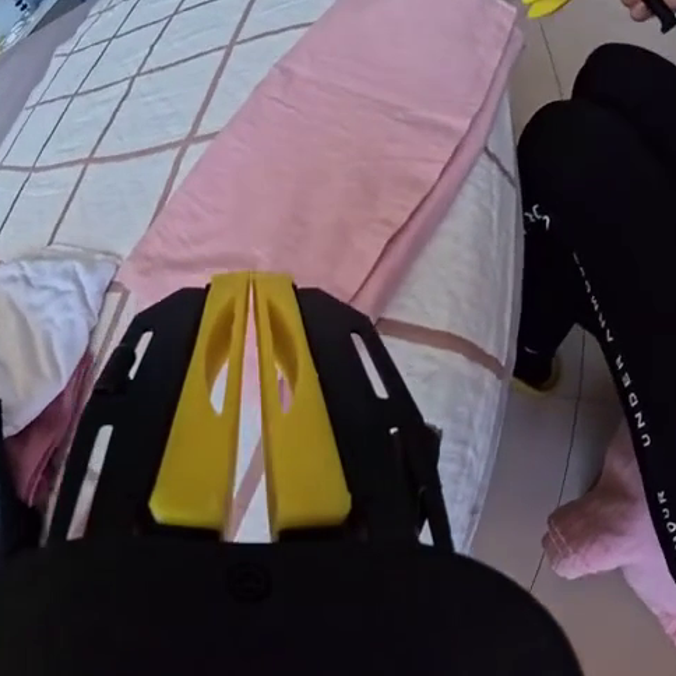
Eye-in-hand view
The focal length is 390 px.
closest to lens, the surface at (574, 260) or the surface at (60, 386): the surface at (60, 386)
depth reading for the surface at (148, 90): 422 mm
closer to camera (the surface at (219, 447) vs the surface at (137, 302)): the surface at (219, 447)
line length the surface at (219, 447) to the surface at (574, 260): 371 mm
the surface at (37, 451) z-depth: 254 mm
